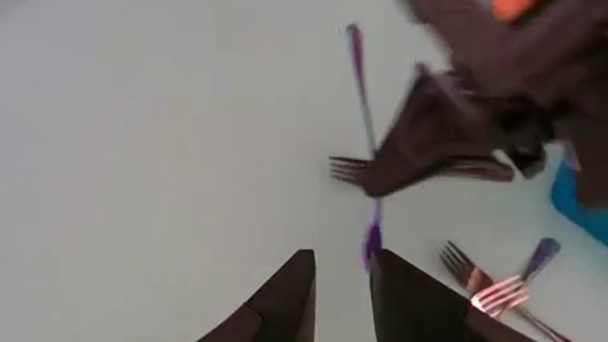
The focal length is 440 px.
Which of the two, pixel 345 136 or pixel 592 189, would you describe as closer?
pixel 592 189

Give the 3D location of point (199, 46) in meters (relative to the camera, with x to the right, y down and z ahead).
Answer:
(-0.097, -0.116, 0.408)

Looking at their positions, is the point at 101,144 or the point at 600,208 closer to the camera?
the point at 600,208

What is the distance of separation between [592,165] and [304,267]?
0.598ft

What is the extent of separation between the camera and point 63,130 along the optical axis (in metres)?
0.35

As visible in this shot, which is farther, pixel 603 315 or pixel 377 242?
pixel 603 315

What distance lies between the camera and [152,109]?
0.37 m

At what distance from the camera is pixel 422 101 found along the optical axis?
24.6cm

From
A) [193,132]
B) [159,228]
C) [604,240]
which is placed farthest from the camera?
[604,240]

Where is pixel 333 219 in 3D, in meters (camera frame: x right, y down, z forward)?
(0.026, 0.043, 0.383)

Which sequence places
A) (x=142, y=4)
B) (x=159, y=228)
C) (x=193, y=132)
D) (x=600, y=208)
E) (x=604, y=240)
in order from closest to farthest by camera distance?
(x=600, y=208), (x=159, y=228), (x=193, y=132), (x=142, y=4), (x=604, y=240)

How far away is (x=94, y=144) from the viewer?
0.35 metres

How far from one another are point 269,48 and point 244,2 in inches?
2.26

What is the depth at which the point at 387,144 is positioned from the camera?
0.26 m

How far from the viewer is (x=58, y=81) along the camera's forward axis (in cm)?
36.0

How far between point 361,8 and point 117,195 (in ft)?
1.05

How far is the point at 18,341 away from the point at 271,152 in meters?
0.24

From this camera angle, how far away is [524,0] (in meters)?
0.48

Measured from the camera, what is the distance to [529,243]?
0.43 metres

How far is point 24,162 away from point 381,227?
298 millimetres

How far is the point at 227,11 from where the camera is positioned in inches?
16.97

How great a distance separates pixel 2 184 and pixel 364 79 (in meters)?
0.33

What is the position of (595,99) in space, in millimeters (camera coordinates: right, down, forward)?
(142, -35, 213)
